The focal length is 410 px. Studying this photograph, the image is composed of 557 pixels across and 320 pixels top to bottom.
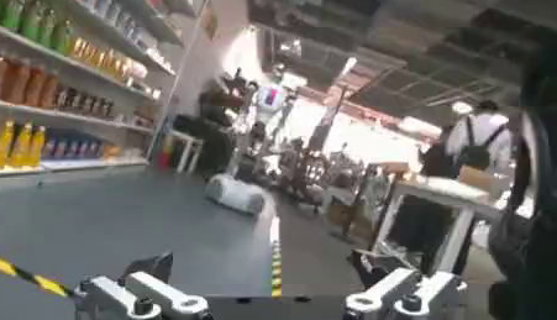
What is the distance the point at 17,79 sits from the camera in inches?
67.79

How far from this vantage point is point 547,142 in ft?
2.635

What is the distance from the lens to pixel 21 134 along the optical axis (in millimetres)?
1994

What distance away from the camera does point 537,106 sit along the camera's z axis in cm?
84.1
